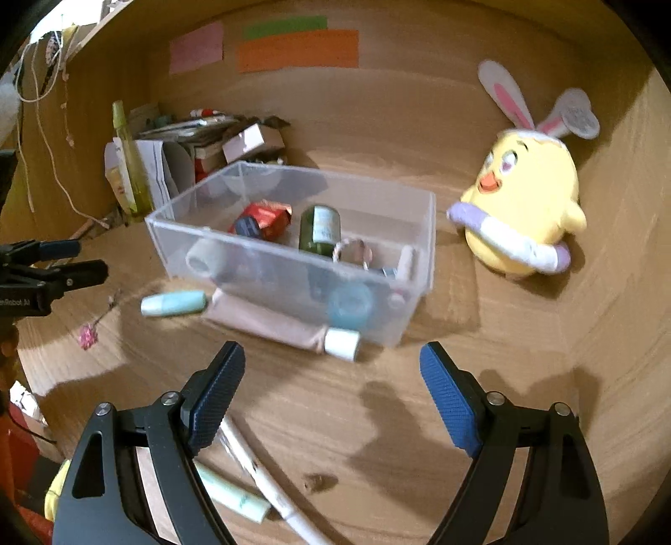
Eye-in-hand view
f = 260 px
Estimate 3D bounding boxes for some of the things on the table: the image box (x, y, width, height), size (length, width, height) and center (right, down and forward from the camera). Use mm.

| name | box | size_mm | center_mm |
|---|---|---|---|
| pink tube | [203, 289, 157, 72] | [137, 26, 21] | [-49, 43, 200] |

